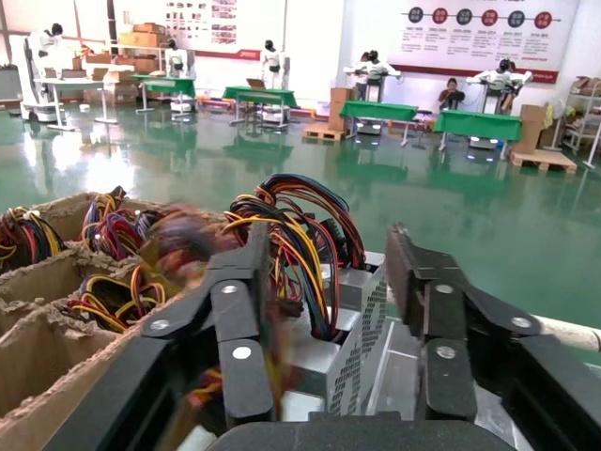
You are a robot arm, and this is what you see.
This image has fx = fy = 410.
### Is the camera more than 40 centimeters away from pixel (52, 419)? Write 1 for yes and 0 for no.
0

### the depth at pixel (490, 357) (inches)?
4.2 inches

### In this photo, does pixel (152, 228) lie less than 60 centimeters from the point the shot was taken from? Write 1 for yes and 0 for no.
1

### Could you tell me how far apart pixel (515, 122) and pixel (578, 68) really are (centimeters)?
156.0 centimeters

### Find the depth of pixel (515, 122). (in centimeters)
491.6 centimeters

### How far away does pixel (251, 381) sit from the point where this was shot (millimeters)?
83 millimeters

